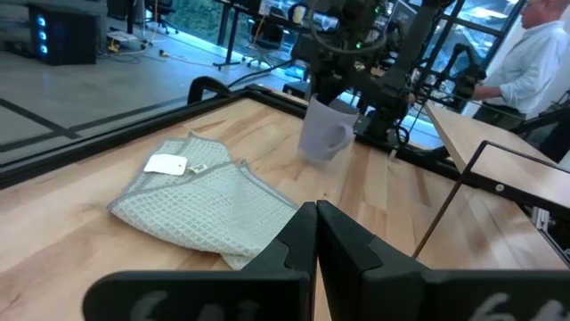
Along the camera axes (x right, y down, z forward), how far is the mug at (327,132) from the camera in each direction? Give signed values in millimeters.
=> (68, -54, 498)
